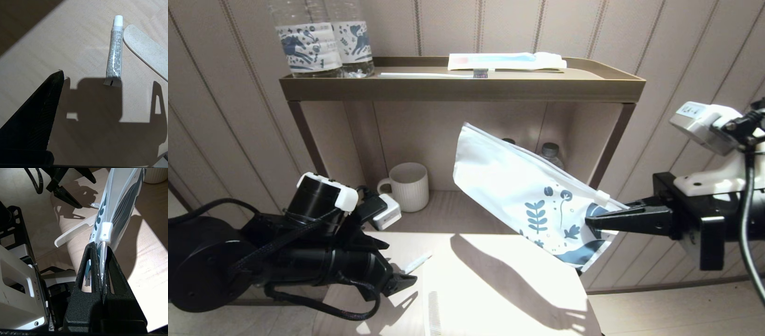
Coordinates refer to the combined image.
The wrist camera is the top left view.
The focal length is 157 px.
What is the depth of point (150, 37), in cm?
16.3
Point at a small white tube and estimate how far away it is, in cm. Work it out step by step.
Position in the image: (114, 52)
Edges: (112, 86), (115, 16)
Size in the image = sqrt((115 - 112)**2 + (86 - 16)**2) = 70 px
Actual size ~ 7.1 cm
Depth = focal length * actual size / size in the image = 157 * 7.1 / 70 = 15.9 cm
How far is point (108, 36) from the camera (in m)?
0.16
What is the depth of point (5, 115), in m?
0.16
